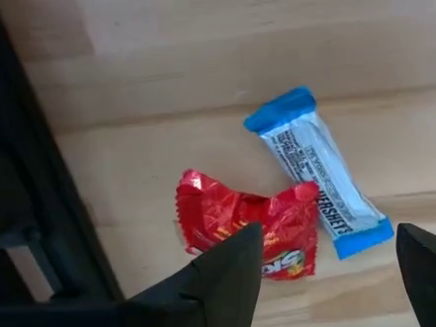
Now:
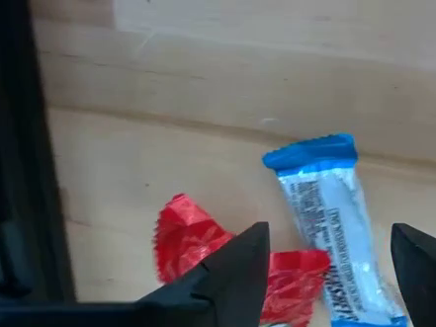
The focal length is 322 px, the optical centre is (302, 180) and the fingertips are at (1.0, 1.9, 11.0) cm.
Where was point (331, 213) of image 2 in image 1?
[307, 150]
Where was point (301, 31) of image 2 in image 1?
[246, 17]
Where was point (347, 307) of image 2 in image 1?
[341, 222]
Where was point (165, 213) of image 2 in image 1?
[181, 188]
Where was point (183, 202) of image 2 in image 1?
[192, 174]
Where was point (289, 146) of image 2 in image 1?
[261, 108]
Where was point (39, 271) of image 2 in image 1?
[91, 272]
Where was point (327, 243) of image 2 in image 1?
[312, 174]
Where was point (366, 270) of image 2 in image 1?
[347, 187]
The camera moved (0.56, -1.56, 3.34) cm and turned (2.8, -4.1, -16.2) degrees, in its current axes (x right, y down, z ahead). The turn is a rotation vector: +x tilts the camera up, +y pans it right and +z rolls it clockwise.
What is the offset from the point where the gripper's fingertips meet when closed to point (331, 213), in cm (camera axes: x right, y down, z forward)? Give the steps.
In image 1: (307, 150)
Lens distortion: small
Corrected for the turn = (307, 150) rotated by (-2.8, 4.1, 16.2) degrees = (336, 171)
Shift in y = 171 - 213 = -42 px
Pixels from centre = 171 - 180 = -9 px
Depth = (focal length * move down - pixels from centre * move ahead) / shift = (322 * (-1.56) - (-9) * 3.34) / (-42) = (-502.32 - (-30.06)) / (-42) = -472.26 / (-42) = 11.2 cm
Right of the camera = (x - centre x) * depth / focal length = (331 - 302) * 11.2 / 322 = 1.0 cm
Down from the camera = (y - centre y) * depth / focal length = (213 - 180) * 11.2 / 322 = 1.1 cm
Offset = (right, down, depth) - fingertips = (1.0, 1.1, 11.2) - (1.0, 1.9, 11.0) = (0.0, -0.8, 0.2) cm
Would the fingertips close on that exact spot? yes
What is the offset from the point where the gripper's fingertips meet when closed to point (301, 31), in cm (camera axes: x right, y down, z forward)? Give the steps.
In image 1: (246, 17)
Lens distortion: small, but the shift is too small to rely on once the turn is undone
Estimated depth ~ 10.9 cm
Right of the camera = (x - centre x) * depth / focal length = (301 - 302) * 10.9 / 322 = 0.0 cm
Down from the camera = (y - centre y) * depth / focal length = (31 - 180) * 10.9 / 322 = -5.0 cm
Offset = (right, down, depth) - fingertips = (0.0, -5.0, 10.9) - (1.0, 1.9, 11.0) = (-1.0, -6.9, -0.1) cm
Would the fingertips close on that exact spot? no
